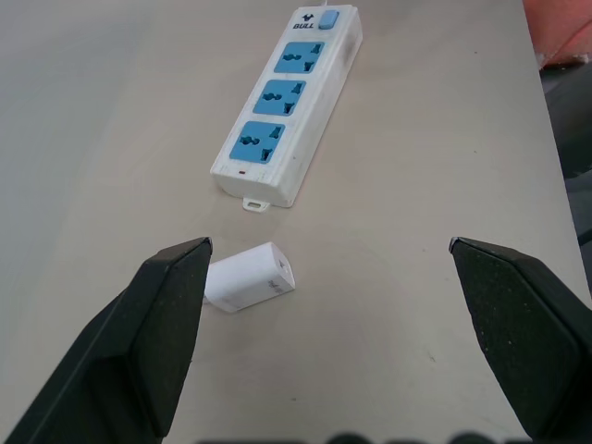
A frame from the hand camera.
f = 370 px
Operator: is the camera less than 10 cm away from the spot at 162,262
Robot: yep
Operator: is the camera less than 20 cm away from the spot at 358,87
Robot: nope
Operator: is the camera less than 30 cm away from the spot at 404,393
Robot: yep
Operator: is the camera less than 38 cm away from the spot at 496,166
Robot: yep
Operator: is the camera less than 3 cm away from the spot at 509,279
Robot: nope
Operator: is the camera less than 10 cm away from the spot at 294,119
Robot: nope
